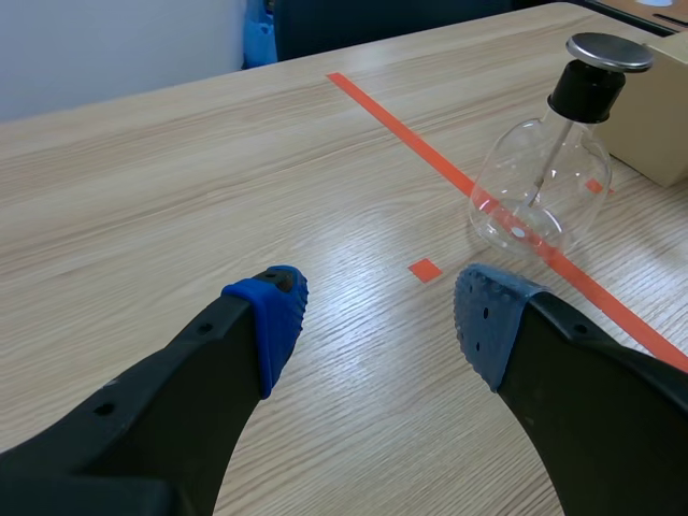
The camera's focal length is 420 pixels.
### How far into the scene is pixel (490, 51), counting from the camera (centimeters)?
about 61.1 cm

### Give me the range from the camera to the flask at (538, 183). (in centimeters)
about 29.3 cm

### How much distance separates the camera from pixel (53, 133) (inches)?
about 17.3 in

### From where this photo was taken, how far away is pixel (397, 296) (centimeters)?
about 31.8 cm

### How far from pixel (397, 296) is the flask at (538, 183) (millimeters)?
about 127 mm

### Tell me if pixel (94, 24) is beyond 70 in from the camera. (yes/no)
no

